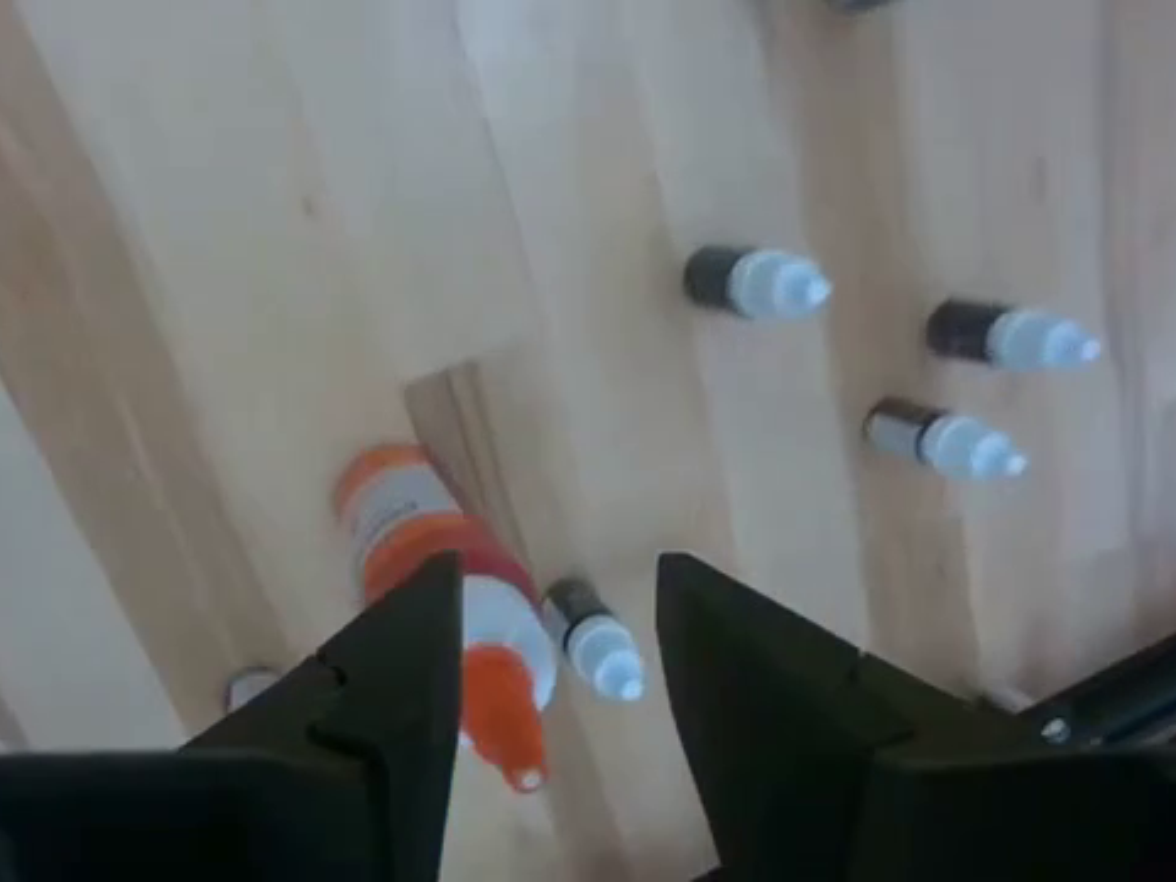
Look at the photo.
If a vertical line is drawn on the image halfway between the orange bottle @ <398, 510> and the white cap @ <780, 290>, is the white cap @ <780, 290> to its right or left? Answer: right
To carry something from the orange bottle @ <398, 510> over to the white cap @ <780, 290>, which direction in the camera image does the arm travel, right or left? Answer: right
